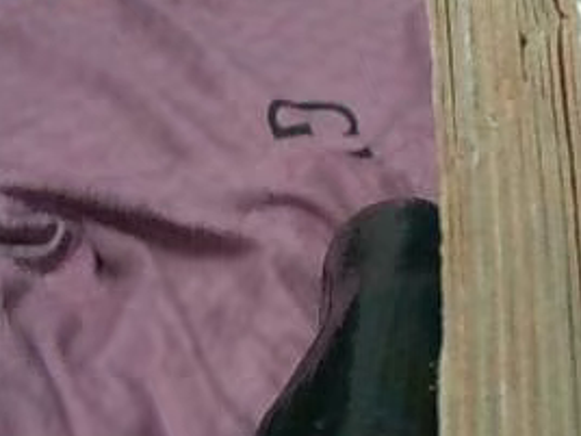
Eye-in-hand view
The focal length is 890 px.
how far apart the point at (94, 96) and the point at (66, 289)
Report lengths in centimeters.
21.2

how far apart the point at (467, 250) and the point at (558, 196)
Report lengths in centimeters.
0.8

how far apart the point at (473, 191) and the point at (178, 35)
Report lengths in centimeters.
50.2

